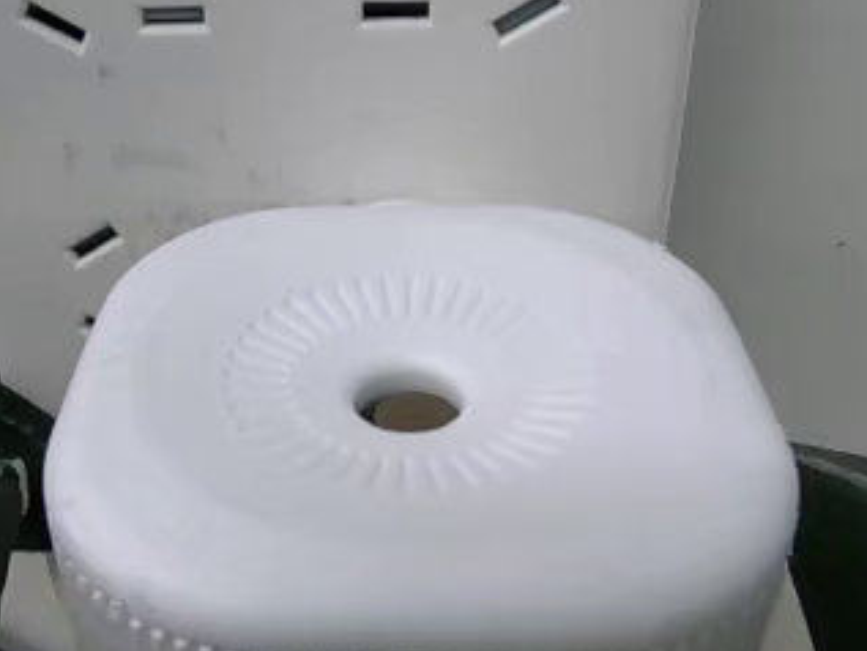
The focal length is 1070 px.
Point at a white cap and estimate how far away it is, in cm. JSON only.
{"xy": [422, 488], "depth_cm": 7.7}
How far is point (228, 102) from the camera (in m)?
0.11
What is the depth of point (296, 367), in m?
0.09
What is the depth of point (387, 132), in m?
0.12
